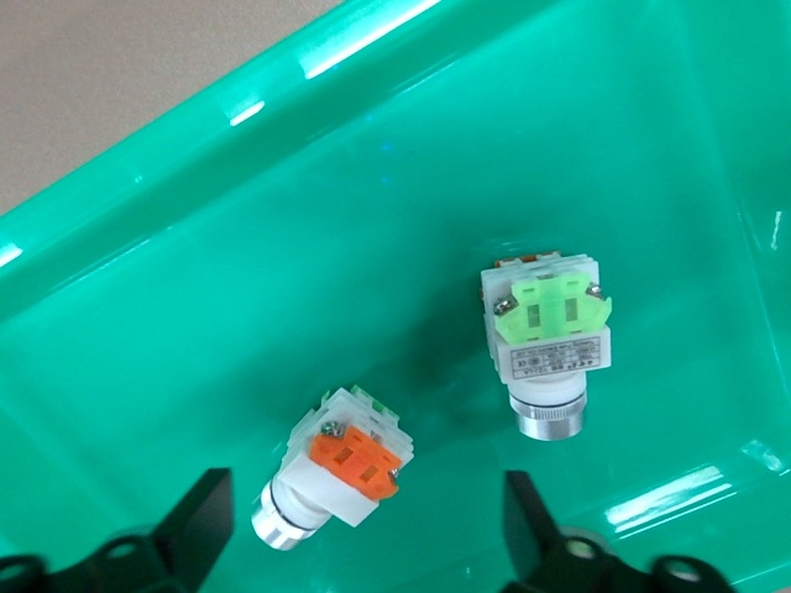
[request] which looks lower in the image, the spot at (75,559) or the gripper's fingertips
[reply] the spot at (75,559)
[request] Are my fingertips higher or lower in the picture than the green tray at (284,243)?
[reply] lower
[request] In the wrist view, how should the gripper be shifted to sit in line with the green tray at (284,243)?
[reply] left: 1.2 inches; up: 3.2 inches
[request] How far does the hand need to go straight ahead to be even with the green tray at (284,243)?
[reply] 0.5 inches
